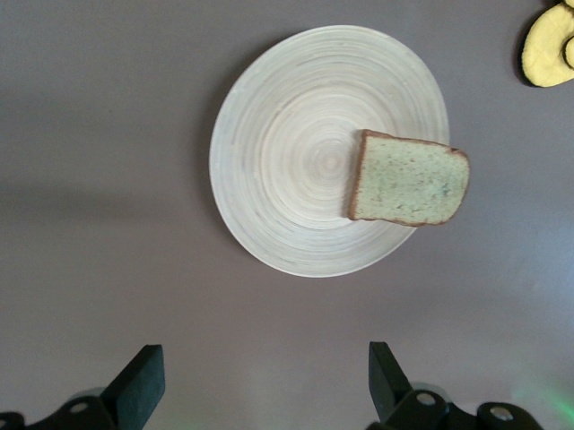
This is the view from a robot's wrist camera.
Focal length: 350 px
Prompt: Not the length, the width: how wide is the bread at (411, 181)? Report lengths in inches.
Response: Close to 6 in.

